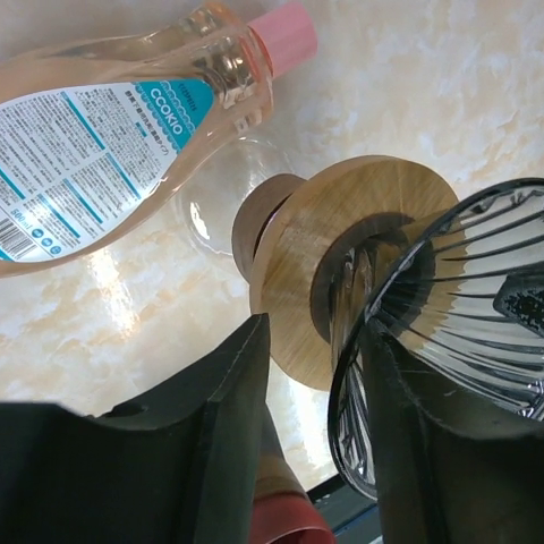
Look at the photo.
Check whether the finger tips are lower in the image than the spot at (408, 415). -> No.
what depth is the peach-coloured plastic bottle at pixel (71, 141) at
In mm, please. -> 190 mm or so.
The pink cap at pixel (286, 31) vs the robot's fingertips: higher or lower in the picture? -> The pink cap at pixel (286, 31) is higher in the picture.
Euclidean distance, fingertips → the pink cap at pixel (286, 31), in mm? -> Something like 164 mm.
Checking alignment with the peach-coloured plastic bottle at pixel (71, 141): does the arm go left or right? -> Hmm, left.
